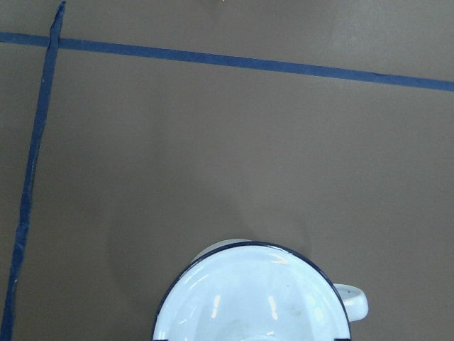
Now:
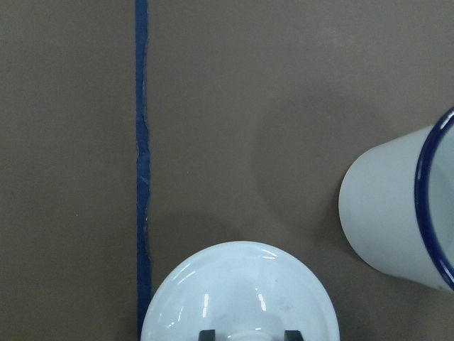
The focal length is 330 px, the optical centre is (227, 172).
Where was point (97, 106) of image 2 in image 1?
out of view
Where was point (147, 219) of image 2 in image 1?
[16, 280]
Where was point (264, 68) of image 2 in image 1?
[143, 158]
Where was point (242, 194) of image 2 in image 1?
[103, 269]
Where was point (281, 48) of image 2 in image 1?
[161, 141]
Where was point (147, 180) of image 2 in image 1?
[23, 247]
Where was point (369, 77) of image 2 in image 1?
[238, 175]
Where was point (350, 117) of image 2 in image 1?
[213, 210]
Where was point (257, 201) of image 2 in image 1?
[114, 276]
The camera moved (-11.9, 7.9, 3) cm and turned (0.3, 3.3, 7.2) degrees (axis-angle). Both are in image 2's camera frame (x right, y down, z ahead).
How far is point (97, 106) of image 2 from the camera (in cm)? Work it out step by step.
In image 1: out of view, so can't triangulate
Estimated depth ≈ 23.4 cm
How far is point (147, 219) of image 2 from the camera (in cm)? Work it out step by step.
In image 1: (16, 280)
Lens distortion: small
With the camera's turn undone = (16, 280) rotated by (-0.3, -3.3, -7.2) degrees = (4, 314)
Disparity in x = 4 − 147 = -143 px
Pixels from centre = 4 − 227 = -223 px
Depth = (focal length × move right − pixels from centre × move ahead) / disparity = (330 × (-11.9) − (-223) × 3) / (-143) = (-3927 − (-669)) / (-143) = -3258 / (-143) = 22.8 cm
